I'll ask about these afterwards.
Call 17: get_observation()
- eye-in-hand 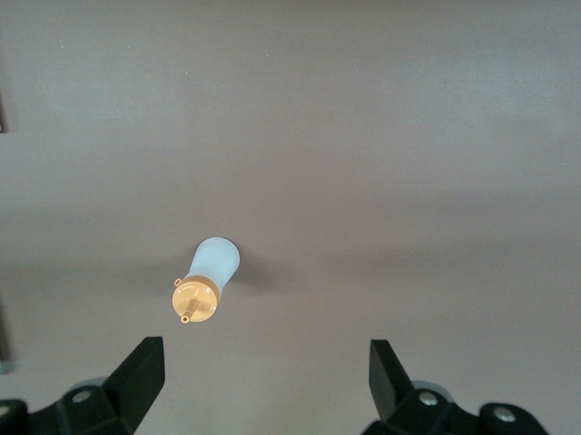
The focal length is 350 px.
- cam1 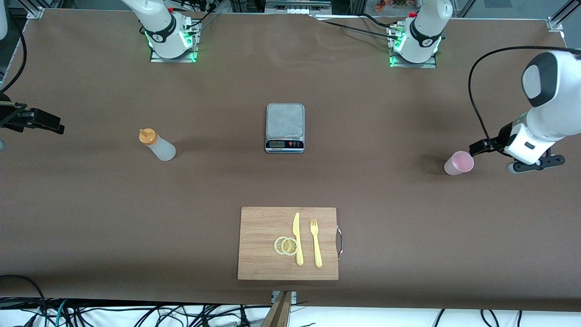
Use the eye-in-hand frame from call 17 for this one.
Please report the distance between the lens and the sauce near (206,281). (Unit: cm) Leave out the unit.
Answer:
42.2
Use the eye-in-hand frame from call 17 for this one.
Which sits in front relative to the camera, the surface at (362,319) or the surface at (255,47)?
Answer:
surface at (255,47)
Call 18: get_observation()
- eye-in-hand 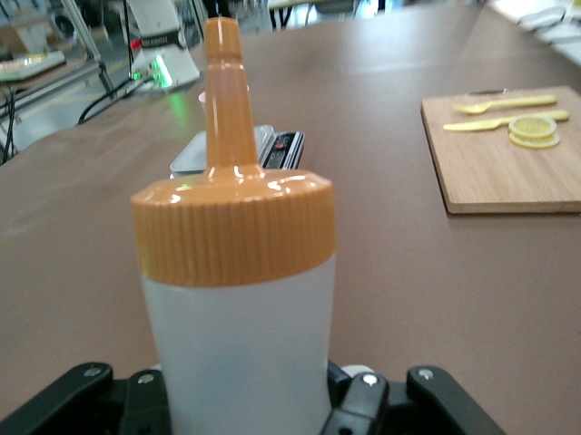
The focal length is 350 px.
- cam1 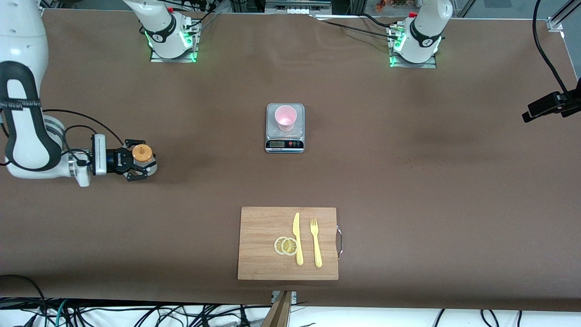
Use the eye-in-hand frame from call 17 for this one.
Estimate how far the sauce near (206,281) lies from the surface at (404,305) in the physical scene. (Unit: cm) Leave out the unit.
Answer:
34.6
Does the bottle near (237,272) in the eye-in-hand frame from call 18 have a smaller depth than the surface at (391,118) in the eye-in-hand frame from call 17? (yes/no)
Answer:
Yes.
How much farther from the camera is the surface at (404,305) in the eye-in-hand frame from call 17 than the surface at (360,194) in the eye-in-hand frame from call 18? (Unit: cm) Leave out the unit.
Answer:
11.8
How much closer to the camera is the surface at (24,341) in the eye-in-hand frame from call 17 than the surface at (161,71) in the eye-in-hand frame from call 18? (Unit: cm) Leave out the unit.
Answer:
43.7
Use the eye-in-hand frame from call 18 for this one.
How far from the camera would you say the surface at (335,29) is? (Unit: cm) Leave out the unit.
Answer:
137.9
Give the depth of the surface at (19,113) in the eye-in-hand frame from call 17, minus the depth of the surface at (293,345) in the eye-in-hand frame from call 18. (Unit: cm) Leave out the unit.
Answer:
43.1
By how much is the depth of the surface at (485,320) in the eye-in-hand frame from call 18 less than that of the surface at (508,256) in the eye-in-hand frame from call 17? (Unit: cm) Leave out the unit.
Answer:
27.7
